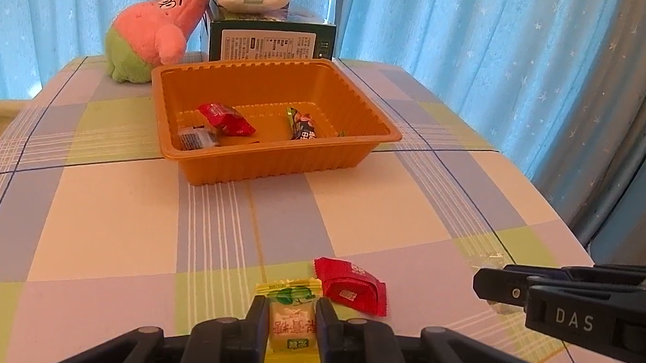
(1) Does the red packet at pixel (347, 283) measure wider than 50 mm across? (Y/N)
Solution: N.
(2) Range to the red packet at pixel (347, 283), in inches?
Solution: 11.1 in.
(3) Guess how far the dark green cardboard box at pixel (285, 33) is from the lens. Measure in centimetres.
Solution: 50.7 cm.
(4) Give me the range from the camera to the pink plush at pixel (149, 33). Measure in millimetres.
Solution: 492 mm.
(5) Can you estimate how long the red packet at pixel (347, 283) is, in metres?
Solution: 0.065 m.
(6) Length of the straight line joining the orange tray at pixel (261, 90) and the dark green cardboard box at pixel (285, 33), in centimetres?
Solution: 10.6 cm.
